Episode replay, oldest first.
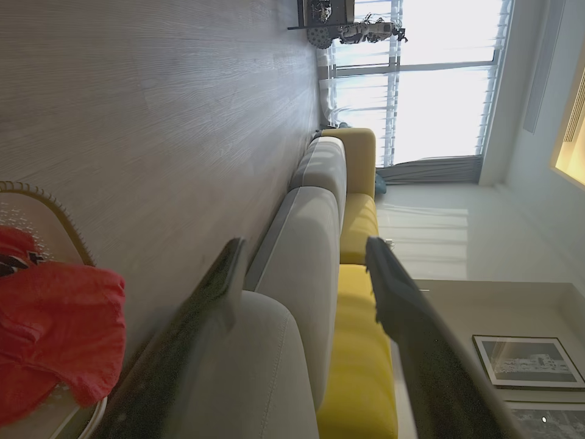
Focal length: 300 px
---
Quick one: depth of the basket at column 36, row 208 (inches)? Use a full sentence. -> The camera is separated from the basket at column 36, row 208 by 13.1 in.
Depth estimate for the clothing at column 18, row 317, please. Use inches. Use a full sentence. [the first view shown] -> In camera coordinates, the clothing at column 18, row 317 has a depth of 12.4 in.
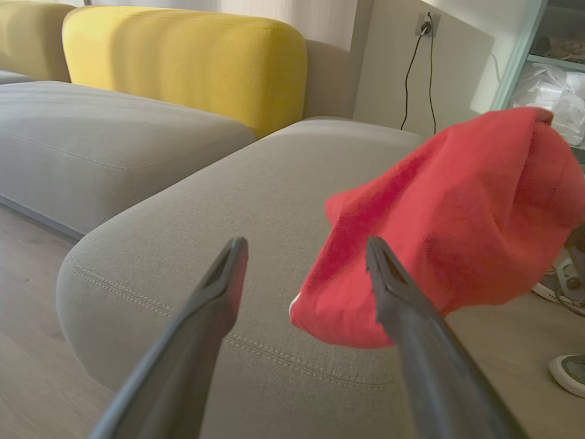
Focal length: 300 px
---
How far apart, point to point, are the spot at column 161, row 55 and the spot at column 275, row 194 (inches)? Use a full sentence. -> Measured in 3D, the distance from the spot at column 161, row 55 to the spot at column 275, row 194 is 38.2 in.
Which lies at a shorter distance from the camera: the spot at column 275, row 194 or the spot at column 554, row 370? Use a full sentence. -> Of the spot at column 275, row 194 and the spot at column 554, row 370, the camera is closer to the spot at column 275, row 194.
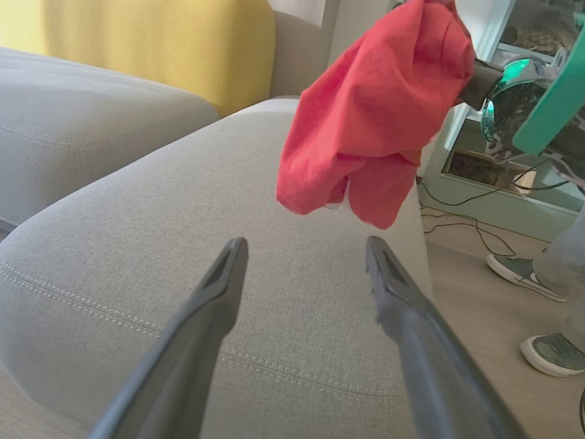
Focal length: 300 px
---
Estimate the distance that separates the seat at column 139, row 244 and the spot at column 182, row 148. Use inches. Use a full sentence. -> The segment joining the seat at column 139, row 244 and the spot at column 182, row 148 has a length of 10.5 in.
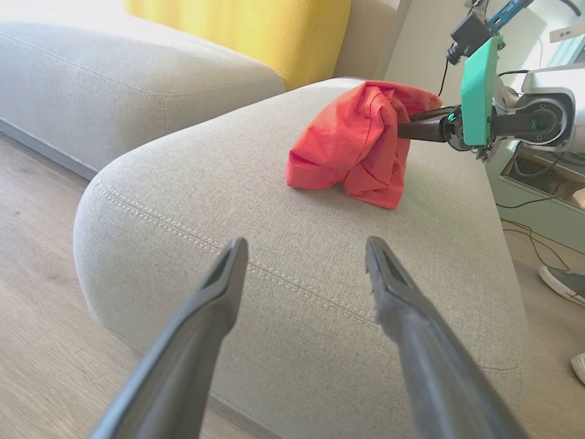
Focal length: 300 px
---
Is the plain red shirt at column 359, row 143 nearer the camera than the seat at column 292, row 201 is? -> Yes.
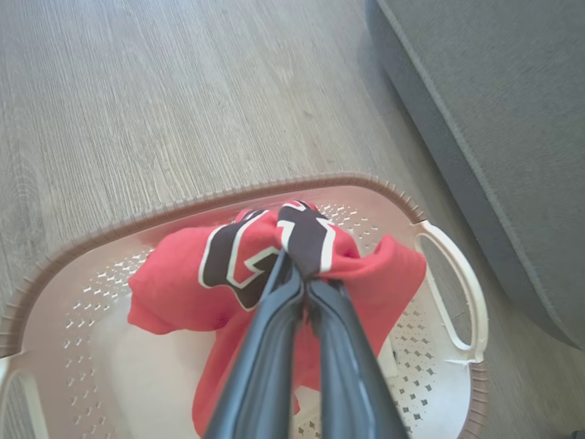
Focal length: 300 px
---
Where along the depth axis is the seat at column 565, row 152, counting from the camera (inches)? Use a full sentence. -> The camera depth at the seat at column 565, row 152 is 8.7 in.
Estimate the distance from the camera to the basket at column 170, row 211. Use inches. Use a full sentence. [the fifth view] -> The camera depth at the basket at column 170, row 211 is 7.7 in.
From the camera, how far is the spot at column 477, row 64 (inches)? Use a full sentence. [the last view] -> The picture puts the spot at column 477, row 64 at a depth of 10.3 in.
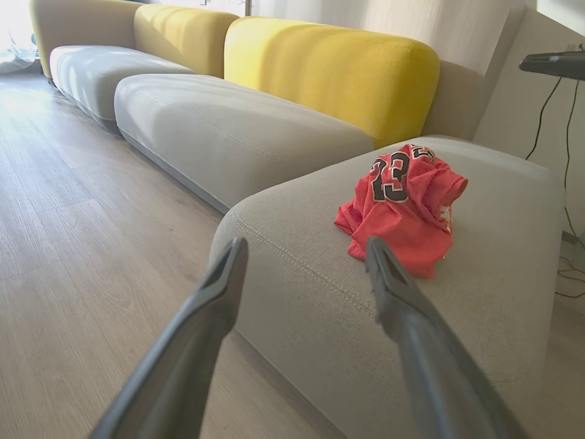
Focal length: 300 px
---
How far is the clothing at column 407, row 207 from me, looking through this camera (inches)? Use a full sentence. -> Judging by eye, the clothing at column 407, row 207 is 16.5 in from the camera.
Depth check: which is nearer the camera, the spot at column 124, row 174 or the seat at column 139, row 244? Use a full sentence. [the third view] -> Measured from the camera, the closer of the spot at column 124, row 174 and the seat at column 139, row 244 is the seat at column 139, row 244.
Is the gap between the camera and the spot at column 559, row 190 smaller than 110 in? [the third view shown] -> Yes.
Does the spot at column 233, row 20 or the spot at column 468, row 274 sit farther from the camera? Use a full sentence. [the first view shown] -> Between the spot at column 233, row 20 and the spot at column 468, row 274, the one lying at greater depth is the spot at column 468, row 274.
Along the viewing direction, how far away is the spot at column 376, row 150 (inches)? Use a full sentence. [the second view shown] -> The distance from the camera to the spot at column 376, row 150 is 32.9 in.
